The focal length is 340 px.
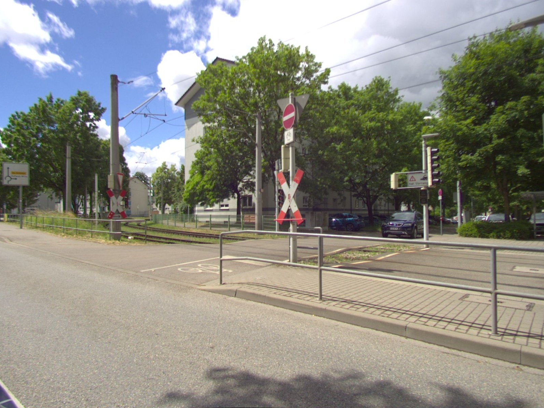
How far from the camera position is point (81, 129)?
1512 inches

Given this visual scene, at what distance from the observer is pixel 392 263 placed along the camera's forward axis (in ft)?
29.4

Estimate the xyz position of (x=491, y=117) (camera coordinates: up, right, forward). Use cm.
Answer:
(427, 1105, 1802)

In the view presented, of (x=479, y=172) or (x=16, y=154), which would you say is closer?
(x=479, y=172)

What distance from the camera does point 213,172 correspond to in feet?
81.2

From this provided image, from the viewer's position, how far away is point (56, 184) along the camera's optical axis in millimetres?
39604

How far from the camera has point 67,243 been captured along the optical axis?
1375 centimetres

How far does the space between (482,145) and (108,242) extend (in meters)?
18.6

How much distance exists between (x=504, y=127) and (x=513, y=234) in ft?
17.1

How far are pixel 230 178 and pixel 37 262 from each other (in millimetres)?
16948

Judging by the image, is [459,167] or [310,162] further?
[310,162]

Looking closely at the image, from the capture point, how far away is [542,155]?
17815mm

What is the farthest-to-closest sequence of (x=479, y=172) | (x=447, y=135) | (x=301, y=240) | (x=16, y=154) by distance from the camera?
(x=16, y=154) > (x=447, y=135) > (x=479, y=172) > (x=301, y=240)

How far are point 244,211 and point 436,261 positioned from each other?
26279 mm

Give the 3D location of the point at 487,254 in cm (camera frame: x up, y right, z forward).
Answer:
(-153, 667, 1113)

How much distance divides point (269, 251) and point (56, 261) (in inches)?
249

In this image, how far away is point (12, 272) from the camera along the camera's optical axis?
7620 millimetres

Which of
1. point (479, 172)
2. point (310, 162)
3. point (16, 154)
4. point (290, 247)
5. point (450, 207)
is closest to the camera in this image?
point (290, 247)

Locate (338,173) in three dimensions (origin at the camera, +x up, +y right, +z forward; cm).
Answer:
(198, 435, 2281)

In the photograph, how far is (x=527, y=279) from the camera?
279 inches

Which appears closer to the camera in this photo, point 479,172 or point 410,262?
point 410,262

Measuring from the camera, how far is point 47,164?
3639 centimetres

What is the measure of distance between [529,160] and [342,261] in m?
13.4
